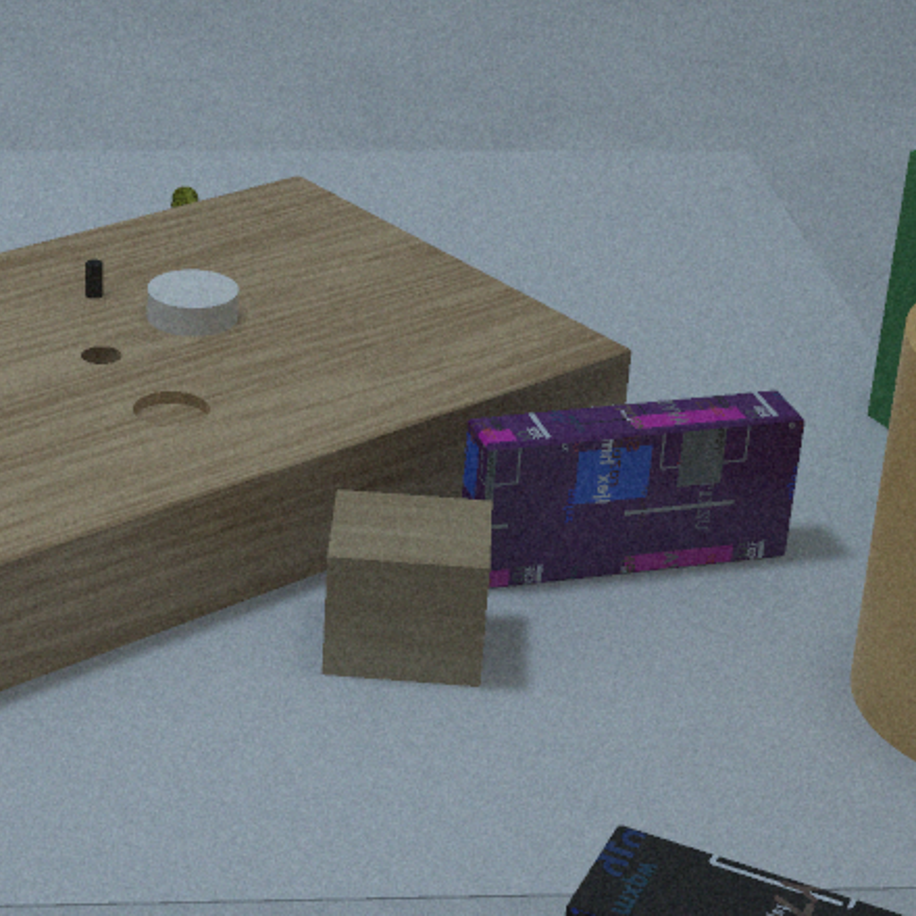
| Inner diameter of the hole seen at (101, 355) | 1 centimetre |
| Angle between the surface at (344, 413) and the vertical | 90 deg |
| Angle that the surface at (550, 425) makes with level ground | 0 deg |
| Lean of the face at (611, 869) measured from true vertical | 89 deg |
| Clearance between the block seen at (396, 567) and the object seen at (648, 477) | 1 centimetre |
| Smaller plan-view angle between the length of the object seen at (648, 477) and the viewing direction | 70 deg |
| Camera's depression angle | 28 deg |
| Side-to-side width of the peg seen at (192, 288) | 2 centimetres |
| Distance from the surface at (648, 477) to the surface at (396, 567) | 7 centimetres |
